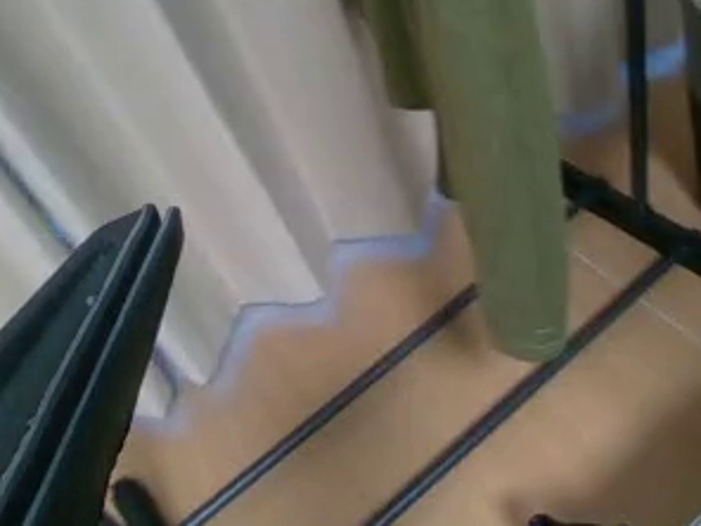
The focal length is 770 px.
What's the camera's distance to the surface at (422, 439)?
A: 68 cm
B: 134 cm
C: 188 cm
D: 95 cm
D

Check whether the distance from the camera to the surface at (320, 328) is below 300 cm.
A: No
B: Yes
B

I want to know how far the surface at (249, 155) is from the camera.
A: 11 cm
B: 86 cm
C: 44 cm
D: 22 cm
B

Is distance camera to the surface at (365, 347) smaller than 60 cm?
A: Yes
B: No
B

Taking depth into account, what's the distance between the surface at (268, 482) and the surface at (422, 439)?
A: 20 cm
B: 29 cm
A

camera to the surface at (140, 463) distance pls
A: 103 cm
B: 52 cm
A

How much is the distance from the surface at (211, 176) to the surface at (365, 347)?
A: 67 cm
B: 35 cm
C: 18 cm
D: 130 cm
B

Checking: how far is the surface at (268, 482) from my camera right now?
A: 159 cm
B: 58 cm
C: 35 cm
D: 96 cm
D

